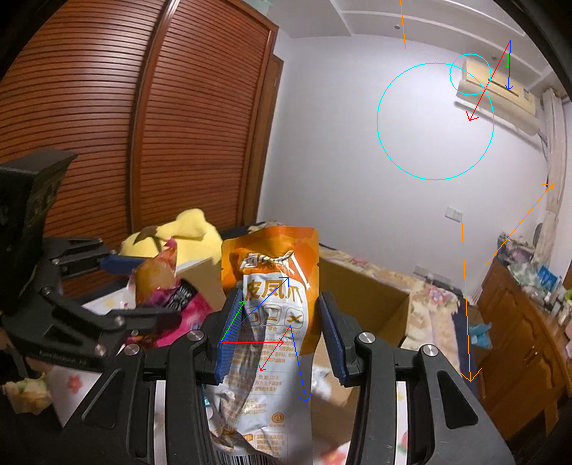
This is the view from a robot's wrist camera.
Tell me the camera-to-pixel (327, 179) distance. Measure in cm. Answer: 202.8 cm
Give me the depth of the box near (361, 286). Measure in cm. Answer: 35.7 cm
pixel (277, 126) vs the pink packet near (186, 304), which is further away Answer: pixel (277, 126)
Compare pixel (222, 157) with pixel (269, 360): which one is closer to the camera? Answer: pixel (269, 360)
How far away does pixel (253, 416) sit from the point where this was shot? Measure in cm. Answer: 8.4 cm
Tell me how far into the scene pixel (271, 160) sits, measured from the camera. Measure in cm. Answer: 228.8 cm
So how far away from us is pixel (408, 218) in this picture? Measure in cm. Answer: 171.6 cm
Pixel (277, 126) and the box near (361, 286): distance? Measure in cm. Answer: 218.7 cm
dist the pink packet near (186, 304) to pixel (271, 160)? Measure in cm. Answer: 231.4 cm
